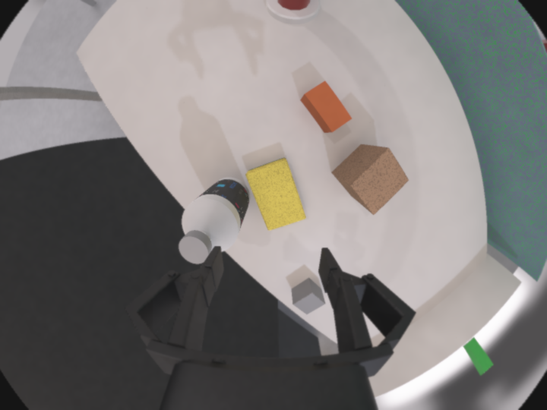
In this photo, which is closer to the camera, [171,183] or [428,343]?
[171,183]

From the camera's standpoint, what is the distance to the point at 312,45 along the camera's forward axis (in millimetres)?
244

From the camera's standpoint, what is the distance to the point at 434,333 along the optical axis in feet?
1.249

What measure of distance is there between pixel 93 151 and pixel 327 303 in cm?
98.7

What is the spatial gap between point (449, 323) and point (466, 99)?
2.087 feet

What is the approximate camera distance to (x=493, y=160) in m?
0.277

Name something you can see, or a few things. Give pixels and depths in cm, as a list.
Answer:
- cube (308, 296): 34.3 cm
- block (325, 108): 23.8 cm
- box (371, 176): 22.5 cm
- bottle (213, 219): 19.5 cm
- sponge (276, 193): 29.7 cm

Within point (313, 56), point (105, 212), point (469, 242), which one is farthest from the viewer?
point (105, 212)

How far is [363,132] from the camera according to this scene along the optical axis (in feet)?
0.954

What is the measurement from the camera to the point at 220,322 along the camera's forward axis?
2.139 ft

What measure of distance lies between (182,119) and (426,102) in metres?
0.447

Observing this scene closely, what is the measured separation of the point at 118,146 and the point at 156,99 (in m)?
0.704

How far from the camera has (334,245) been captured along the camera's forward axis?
0.360 meters

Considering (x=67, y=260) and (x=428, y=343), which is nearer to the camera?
(x=67, y=260)

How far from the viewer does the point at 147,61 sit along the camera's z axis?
0.244 meters

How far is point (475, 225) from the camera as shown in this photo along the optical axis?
1.148 feet

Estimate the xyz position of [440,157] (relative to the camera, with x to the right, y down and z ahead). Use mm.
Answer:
(341, -97, 297)

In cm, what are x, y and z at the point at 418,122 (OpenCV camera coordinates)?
(27.1, -15.4, 27.8)
